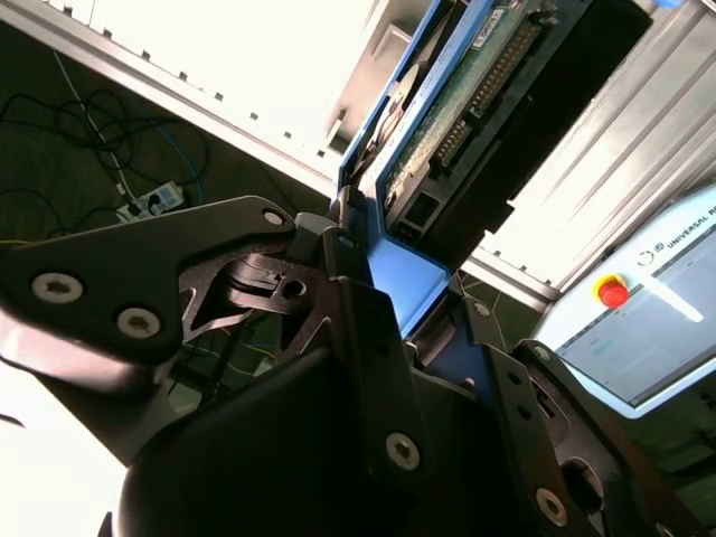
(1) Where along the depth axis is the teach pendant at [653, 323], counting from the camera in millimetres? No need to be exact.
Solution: 528 mm
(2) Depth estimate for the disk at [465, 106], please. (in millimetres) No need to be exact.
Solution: 119 mm
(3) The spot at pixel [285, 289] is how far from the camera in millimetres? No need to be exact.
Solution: 113 mm
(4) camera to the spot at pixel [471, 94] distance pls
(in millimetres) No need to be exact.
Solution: 119 mm
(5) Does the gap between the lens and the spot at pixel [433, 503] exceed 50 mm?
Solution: yes
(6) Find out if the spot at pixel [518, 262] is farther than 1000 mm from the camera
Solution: no
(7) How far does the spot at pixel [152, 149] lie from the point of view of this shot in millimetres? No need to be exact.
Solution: 1336 mm
